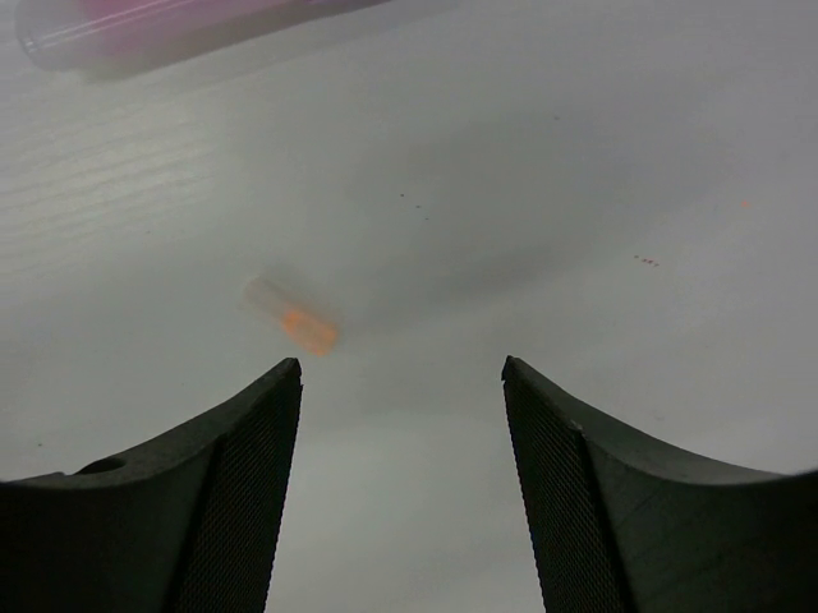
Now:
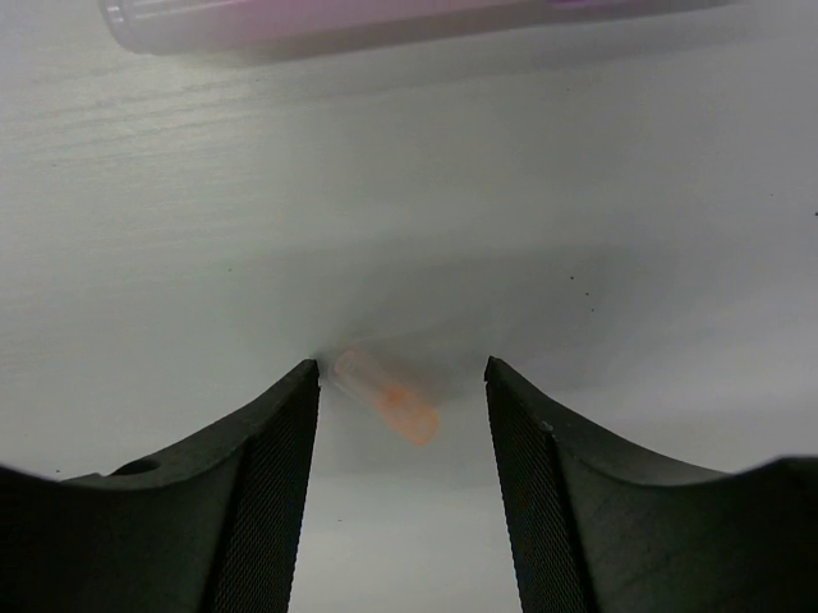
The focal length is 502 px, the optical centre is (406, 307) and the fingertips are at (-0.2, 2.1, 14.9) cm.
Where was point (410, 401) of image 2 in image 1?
[309, 320]
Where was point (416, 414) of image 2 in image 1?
[317, 331]
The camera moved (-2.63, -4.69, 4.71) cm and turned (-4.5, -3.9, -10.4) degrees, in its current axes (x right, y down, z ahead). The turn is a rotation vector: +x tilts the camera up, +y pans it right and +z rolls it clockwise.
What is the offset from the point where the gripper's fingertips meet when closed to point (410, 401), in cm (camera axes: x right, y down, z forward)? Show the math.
Same point in image 1: (309, 320)
Lens distortion: small
Without the rotation = (309, 320) rotated by (4.5, 3.9, 10.4) degrees = (346, 266)
Parallax in y = 266 − 401 = -135 px
Pixels from centre = 266 − 307 = -41 px
Depth = (focal length × move down − pixels from centre × move ahead) ÷ parallax = (502 × (-4.69) − (-41) × 4.71) ÷ (-135) = (-2354.38 − (-193.11)) ÷ (-135) = -2161.27 ÷ (-135) = 16.0 cm
Right of the camera = (x − centre x) × depth ÷ focal length = (410 − 406) × 16.0 ÷ 502 = 0.1 cm
Down from the camera = (y − centre y) × depth ÷ focal length = (401 − 307) × 16.0 ÷ 502 = 3.0 cm
Offset = (right, down, depth) − fingertips = (0.1, 3.0, 16.0) − (-0.2, 2.1, 14.9) = (0.3, 0.9, 1.1) cm
Between the fingers? maybe
